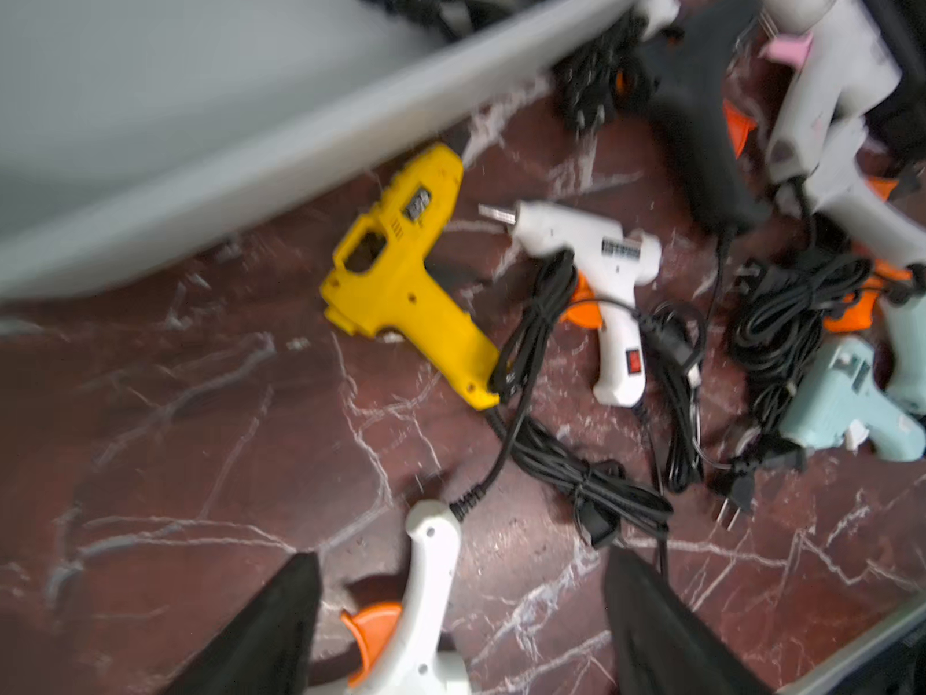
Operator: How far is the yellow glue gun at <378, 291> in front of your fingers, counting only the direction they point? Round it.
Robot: around 5 inches
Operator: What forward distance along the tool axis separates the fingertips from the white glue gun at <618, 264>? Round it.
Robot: around 7 inches
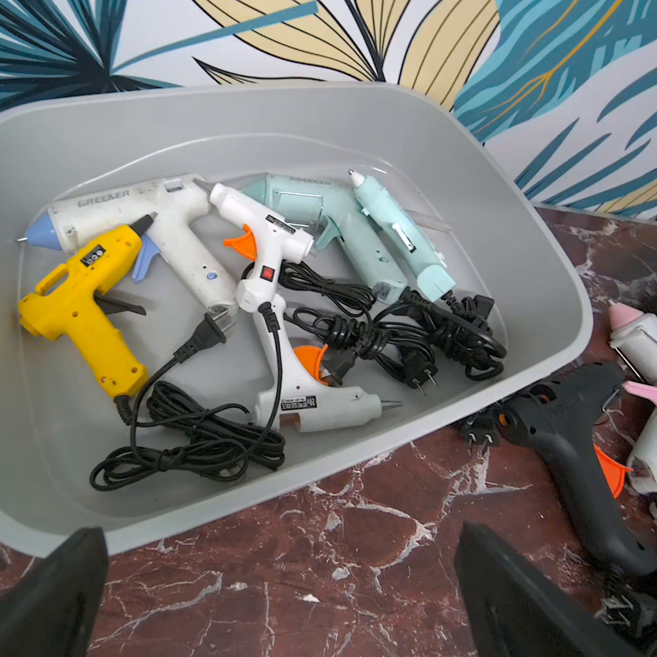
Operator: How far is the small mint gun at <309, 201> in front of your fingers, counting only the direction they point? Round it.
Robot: around 13 inches
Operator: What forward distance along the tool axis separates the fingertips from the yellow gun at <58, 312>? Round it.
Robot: around 8 inches
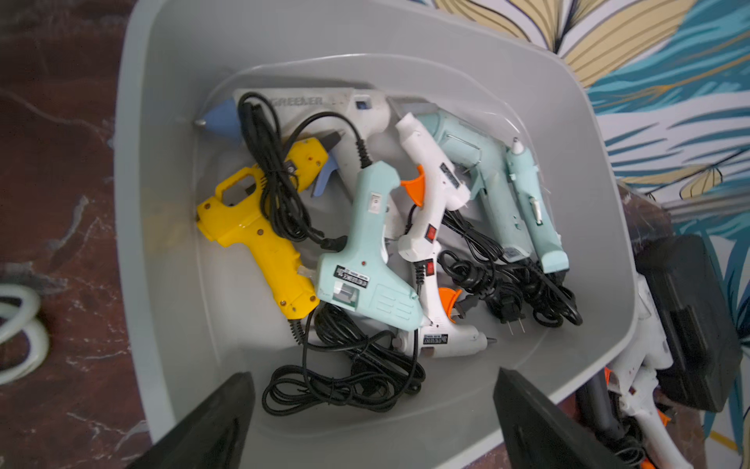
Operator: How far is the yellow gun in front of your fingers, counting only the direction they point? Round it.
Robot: around 4 inches
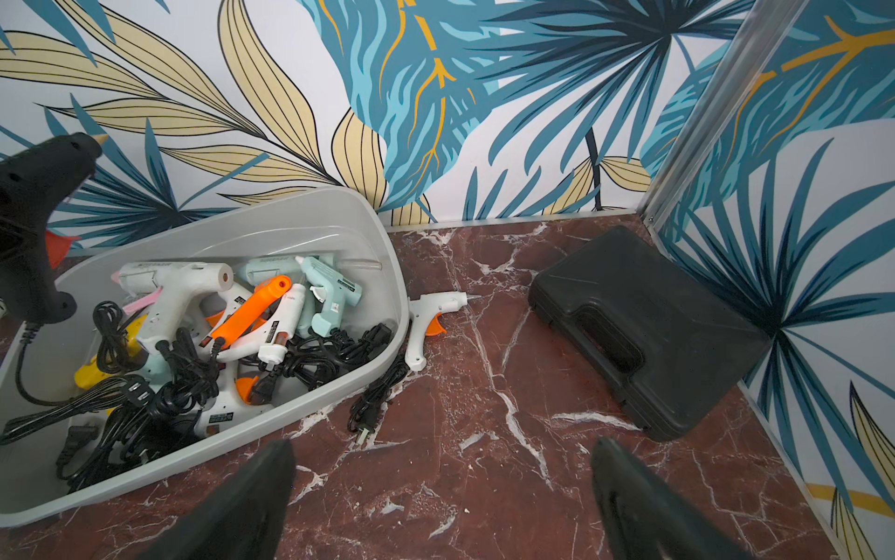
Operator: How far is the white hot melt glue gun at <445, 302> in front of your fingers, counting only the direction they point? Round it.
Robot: around 14 inches
